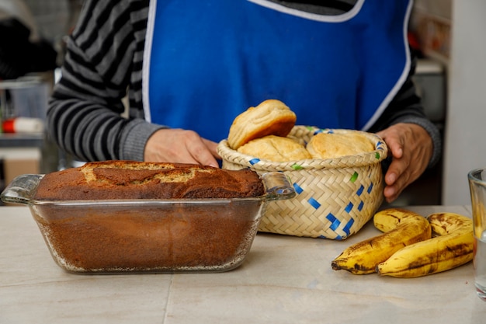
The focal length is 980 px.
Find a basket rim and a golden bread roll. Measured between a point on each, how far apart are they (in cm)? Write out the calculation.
Basket rim: pixel (309, 162), depth ≈ 109.1 cm
Golden bread roll: pixel (275, 149), depth ≈ 113.4 cm
Gap in the image plane ≈ 3.9 cm
Depth gap = 113.4 - 109.1 = 4.3 cm
Total distance = √(gap in the image plane² + depth gap²) = √(3.9² + 4.3²) = 5.8 cm
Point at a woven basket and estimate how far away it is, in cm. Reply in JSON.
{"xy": [320, 188], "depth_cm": 110.4}
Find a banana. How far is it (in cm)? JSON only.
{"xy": [434, 249], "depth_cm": 104.0}
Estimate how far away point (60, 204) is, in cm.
97.9
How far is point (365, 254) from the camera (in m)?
1.038
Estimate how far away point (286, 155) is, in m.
1.131
